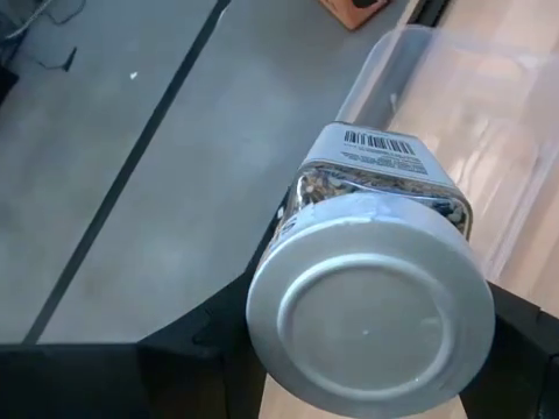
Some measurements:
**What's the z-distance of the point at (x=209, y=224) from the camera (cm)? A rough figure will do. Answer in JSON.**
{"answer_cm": 138}

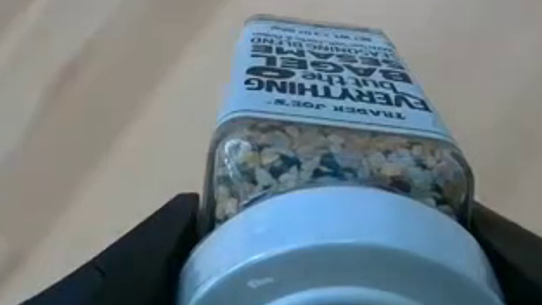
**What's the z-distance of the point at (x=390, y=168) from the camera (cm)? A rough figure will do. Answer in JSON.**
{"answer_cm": 9}

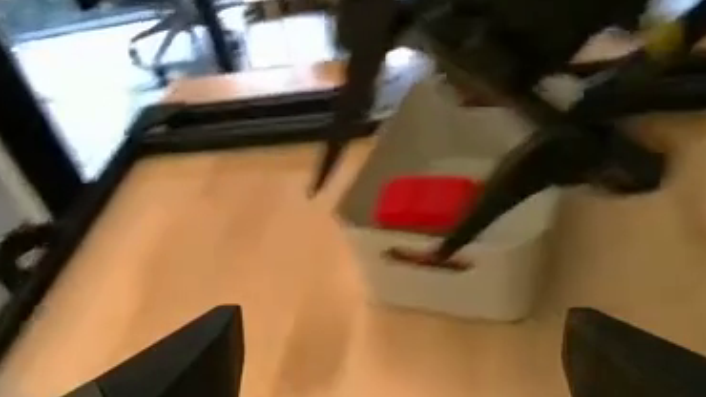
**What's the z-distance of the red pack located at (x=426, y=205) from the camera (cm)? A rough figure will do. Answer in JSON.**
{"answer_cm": 40}

